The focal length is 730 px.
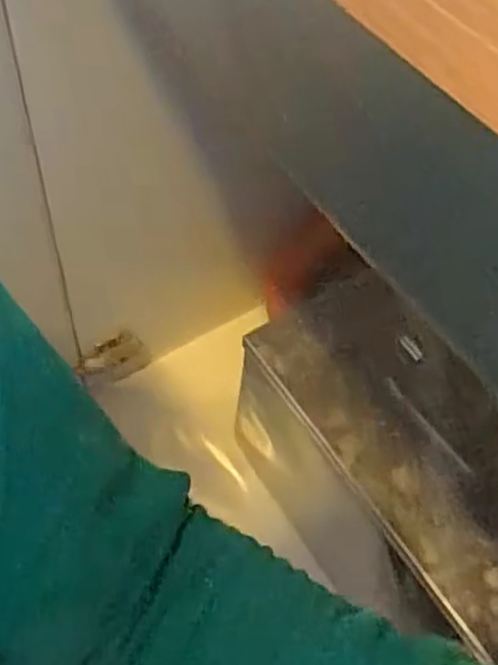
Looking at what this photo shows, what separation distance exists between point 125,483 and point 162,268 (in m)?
0.666

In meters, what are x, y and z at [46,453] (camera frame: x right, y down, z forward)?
(-0.080, 0.047, 0.286)

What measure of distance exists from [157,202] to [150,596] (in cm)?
62.5

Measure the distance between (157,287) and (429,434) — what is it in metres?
0.478

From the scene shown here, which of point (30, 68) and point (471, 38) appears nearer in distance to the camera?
point (471, 38)

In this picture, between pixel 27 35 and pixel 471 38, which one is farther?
pixel 27 35

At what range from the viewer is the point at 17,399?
26.8 cm

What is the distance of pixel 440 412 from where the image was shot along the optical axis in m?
0.656

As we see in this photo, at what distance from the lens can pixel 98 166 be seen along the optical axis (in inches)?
33.10

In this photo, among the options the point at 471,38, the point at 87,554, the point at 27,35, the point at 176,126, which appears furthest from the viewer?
the point at 176,126

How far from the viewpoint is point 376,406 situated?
2.175 feet

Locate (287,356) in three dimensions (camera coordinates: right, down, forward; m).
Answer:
(0.035, 0.021, 0.680)

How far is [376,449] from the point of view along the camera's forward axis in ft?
2.143

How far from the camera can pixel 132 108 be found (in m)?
0.729

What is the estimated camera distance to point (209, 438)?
941 mm

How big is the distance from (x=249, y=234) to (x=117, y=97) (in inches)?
10.27

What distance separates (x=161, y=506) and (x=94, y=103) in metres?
0.515

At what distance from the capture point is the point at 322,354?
67.6 cm

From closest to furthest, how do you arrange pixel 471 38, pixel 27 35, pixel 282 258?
1. pixel 471 38
2. pixel 27 35
3. pixel 282 258

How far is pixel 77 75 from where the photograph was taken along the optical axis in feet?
2.264

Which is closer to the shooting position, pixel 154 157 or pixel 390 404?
pixel 390 404

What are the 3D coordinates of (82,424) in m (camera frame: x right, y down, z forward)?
(-0.072, 0.039, 0.313)
